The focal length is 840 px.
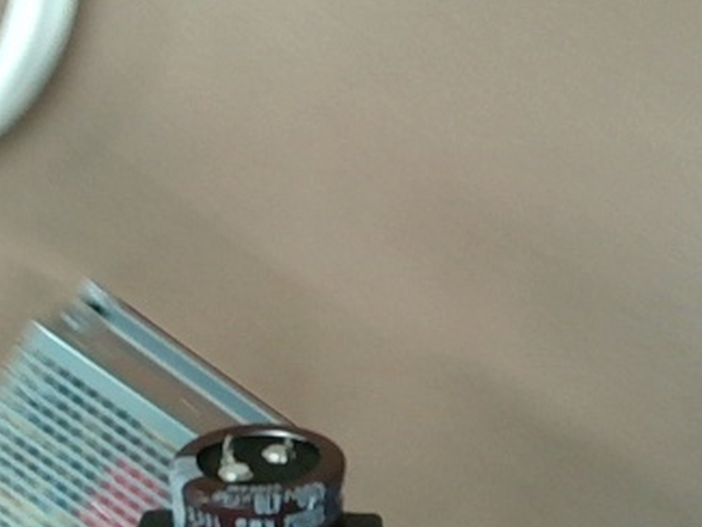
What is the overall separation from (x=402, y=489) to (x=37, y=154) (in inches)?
7.21

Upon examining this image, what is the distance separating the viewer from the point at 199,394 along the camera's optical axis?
300 mm

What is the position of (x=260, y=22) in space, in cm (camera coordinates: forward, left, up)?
(28.1, 3.1, 8.1)

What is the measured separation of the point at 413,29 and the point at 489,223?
7.0 cm

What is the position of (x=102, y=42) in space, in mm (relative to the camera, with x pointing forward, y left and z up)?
(288, 87, 77)

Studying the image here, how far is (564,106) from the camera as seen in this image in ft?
0.914

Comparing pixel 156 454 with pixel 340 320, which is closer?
pixel 156 454

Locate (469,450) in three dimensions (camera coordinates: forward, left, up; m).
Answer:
(0.309, -0.043, -0.069)

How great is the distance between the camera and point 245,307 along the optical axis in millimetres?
305

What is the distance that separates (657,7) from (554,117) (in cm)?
4.6

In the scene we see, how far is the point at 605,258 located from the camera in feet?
0.947

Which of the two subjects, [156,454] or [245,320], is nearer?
[156,454]

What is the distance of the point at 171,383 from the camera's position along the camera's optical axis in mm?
294

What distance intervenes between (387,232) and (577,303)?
0.070m

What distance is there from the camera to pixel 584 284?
11.47 inches

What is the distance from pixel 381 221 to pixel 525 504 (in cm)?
11.9

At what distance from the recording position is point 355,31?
0.916 ft

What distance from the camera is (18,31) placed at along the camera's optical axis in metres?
0.266

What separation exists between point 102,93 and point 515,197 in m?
0.148

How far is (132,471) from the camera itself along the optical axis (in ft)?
0.927
